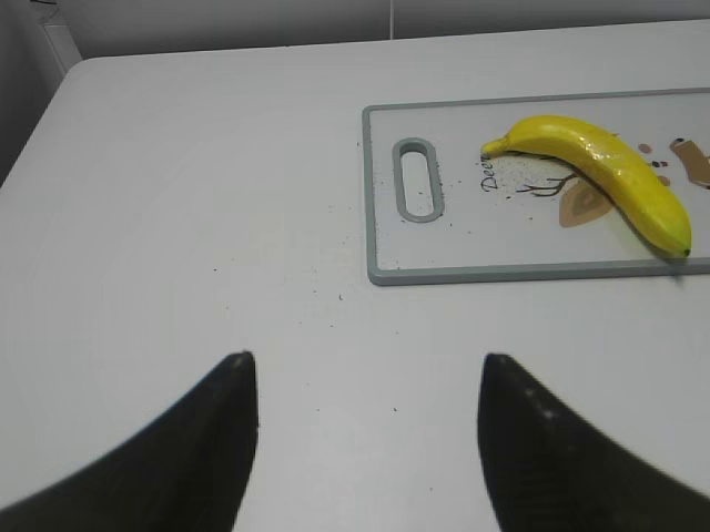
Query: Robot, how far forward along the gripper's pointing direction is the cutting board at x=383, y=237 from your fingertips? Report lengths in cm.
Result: 31.7 centimetres.
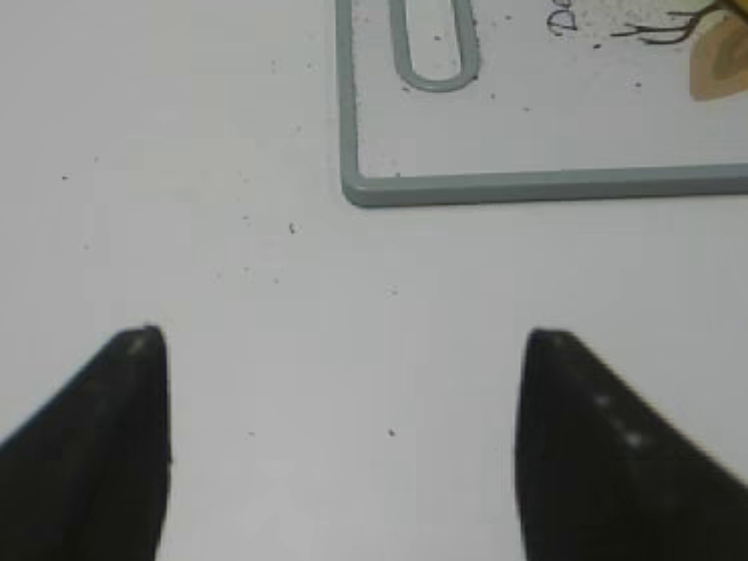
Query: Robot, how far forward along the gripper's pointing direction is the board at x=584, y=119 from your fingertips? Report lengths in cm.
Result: 30.9 centimetres.
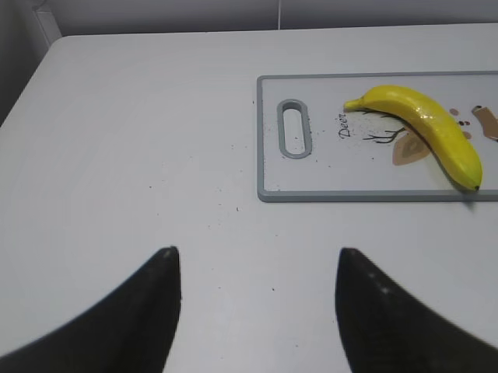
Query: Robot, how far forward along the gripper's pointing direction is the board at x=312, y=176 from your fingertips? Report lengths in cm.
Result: 30.5 centimetres.
